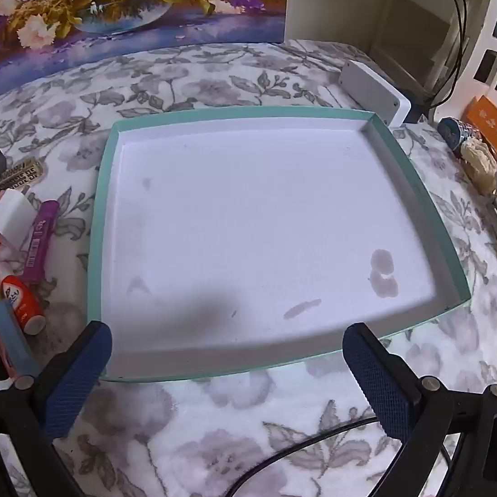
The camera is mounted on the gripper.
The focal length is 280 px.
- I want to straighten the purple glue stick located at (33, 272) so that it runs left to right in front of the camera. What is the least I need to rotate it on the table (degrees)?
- 87°
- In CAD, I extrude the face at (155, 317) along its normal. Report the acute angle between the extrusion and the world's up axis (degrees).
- 0°
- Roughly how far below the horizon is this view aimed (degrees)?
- 63°
